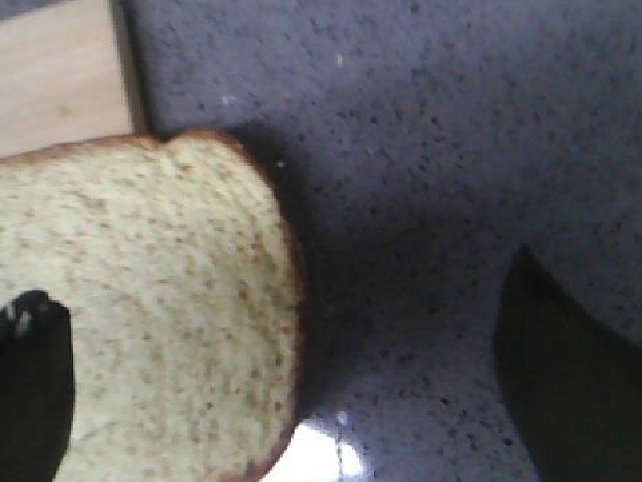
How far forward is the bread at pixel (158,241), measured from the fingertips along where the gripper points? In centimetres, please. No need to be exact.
Roughly 8 centimetres ahead of the tips.

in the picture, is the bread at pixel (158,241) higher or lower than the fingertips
The bread at pixel (158,241) is higher in the picture.

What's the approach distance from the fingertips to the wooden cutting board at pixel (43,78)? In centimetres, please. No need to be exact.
13 centimetres.

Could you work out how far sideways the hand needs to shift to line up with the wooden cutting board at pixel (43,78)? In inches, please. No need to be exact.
Maybe 3 inches to the left.

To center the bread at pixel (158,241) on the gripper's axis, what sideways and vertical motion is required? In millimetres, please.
It's 36 millimetres to the left and 23 millimetres down.

